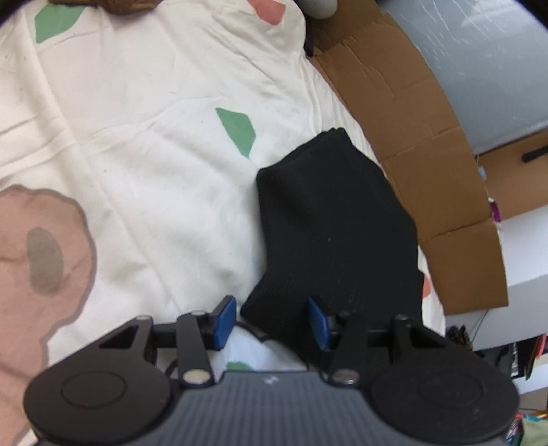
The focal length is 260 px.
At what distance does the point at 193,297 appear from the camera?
137 millimetres

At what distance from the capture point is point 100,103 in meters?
0.12

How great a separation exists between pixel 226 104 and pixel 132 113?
0.09m

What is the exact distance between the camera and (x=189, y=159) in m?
0.16

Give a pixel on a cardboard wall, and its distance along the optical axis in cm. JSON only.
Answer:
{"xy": [427, 154], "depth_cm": 45.0}

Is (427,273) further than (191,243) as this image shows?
Yes

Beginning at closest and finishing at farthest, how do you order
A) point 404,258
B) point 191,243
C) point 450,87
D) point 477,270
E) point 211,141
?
point 191,243 < point 211,141 < point 404,258 < point 450,87 < point 477,270

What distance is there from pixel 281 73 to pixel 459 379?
1.151 ft

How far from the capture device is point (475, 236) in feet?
1.40

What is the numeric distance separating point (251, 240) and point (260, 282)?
0.114ft

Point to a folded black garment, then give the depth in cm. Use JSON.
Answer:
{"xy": [336, 223], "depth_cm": 22.6}

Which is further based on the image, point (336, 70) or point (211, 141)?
point (336, 70)

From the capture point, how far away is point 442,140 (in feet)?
1.37

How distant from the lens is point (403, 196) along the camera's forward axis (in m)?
0.52

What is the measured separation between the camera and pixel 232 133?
0.20 m

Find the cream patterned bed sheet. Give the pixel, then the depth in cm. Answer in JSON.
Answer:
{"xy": [154, 154], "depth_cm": 14.1}

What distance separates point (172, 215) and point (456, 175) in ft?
1.81

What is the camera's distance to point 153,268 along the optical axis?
0.12m

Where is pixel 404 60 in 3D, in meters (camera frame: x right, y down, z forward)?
(0.283, -0.389, 0.382)

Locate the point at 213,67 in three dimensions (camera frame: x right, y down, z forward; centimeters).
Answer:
(-5.7, -16.9, 19.7)
